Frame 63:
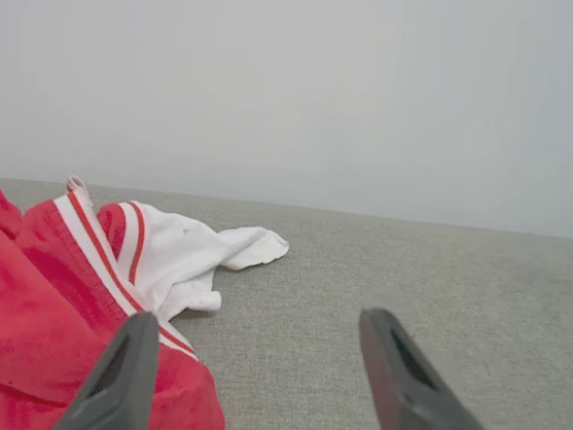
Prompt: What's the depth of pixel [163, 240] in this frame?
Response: Roughly 0.297 metres from the viewpoint.

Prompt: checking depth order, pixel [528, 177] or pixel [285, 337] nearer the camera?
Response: It's pixel [285, 337].

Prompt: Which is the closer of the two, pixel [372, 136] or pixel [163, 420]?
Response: Pixel [163, 420], by the look of it.

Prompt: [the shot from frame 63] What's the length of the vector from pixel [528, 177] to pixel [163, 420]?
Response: I get 0.589 metres.

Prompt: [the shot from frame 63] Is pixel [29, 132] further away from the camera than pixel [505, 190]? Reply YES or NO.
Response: NO

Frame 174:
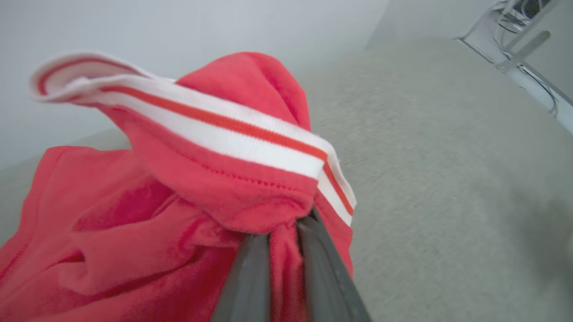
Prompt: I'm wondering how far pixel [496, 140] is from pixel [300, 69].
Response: 0.369 metres

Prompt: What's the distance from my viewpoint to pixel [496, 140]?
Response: About 0.305 metres.

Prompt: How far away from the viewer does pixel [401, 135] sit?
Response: Its depth is about 0.280 metres.

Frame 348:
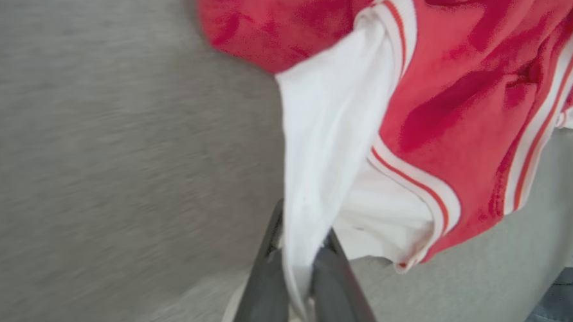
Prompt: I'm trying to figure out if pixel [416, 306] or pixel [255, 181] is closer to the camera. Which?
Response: The nearer one is pixel [255, 181].

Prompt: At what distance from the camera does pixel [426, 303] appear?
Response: That's 0.190 metres.

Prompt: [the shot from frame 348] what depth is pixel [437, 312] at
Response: I'd say 0.195 metres.

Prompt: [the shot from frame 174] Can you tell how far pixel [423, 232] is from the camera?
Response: 0.216 metres or so.

